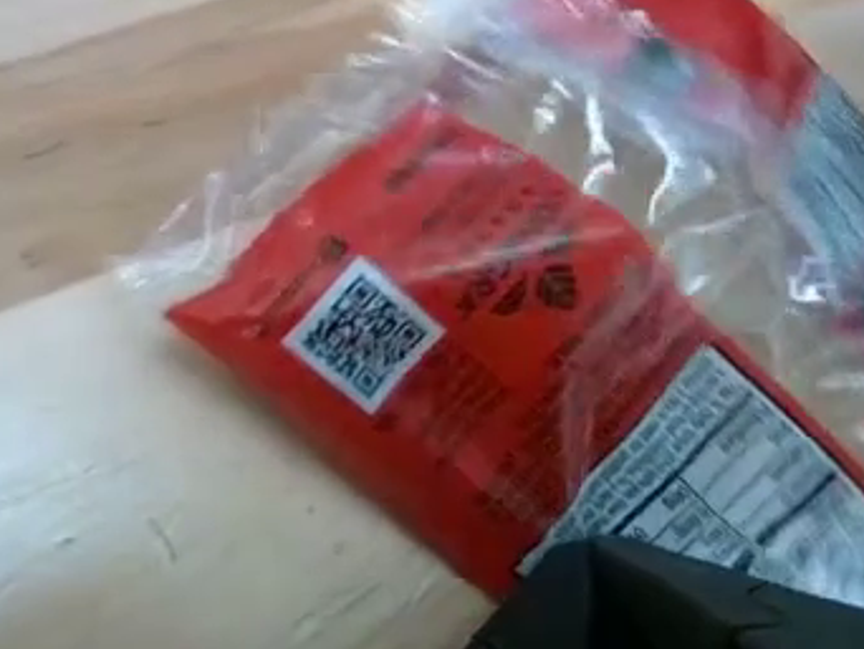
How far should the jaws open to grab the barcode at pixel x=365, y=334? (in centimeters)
Approximately 1.4 centimeters.
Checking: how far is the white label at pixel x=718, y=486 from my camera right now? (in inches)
Approximately 4.6 inches.
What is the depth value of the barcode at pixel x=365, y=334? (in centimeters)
Approximately 10.5 centimeters.
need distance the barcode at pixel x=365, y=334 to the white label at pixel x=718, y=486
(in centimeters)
Approximately 5.4 centimeters.
